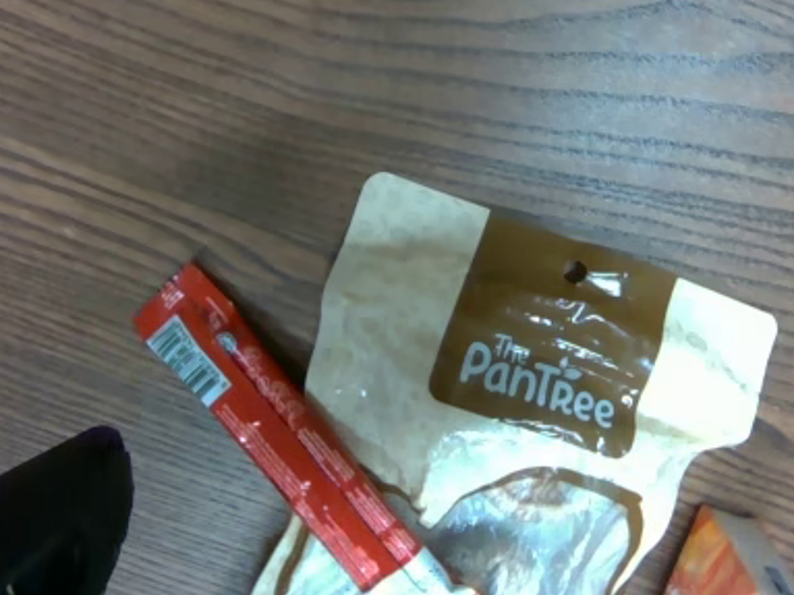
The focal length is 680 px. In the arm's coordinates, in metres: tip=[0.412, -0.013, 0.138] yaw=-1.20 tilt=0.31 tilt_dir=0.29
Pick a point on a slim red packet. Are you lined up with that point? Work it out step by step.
Slim red packet: pixel (193, 330)
Where the gripper would land: (461, 272)
Error right in the image ~ -0.092 m
Error up in the image ~ -0.023 m
Image right, in the arm's axes = (cos(yaw), sin(yaw)) = (cos(-1.20), sin(-1.20)) = (0.362, -0.932)
Image up, in the arm's axes = (-sin(yaw), cos(yaw)) = (0.932, 0.362)
Move = error right * image right + error up * image up = -0.092 * (0.362, -0.932) + (-0.023) * (0.932, 0.362) = (-0.055, 0.077) m
Goal = tip + move = (0.412, -0.013) + (-0.055, 0.077) = (0.357, 0.064) m
Distance to move = sqrt((-0.055)**2 + 0.077**2) = 0.095 m
Lined up (within 0.02 m)? 0.095 >= 0.02, so no
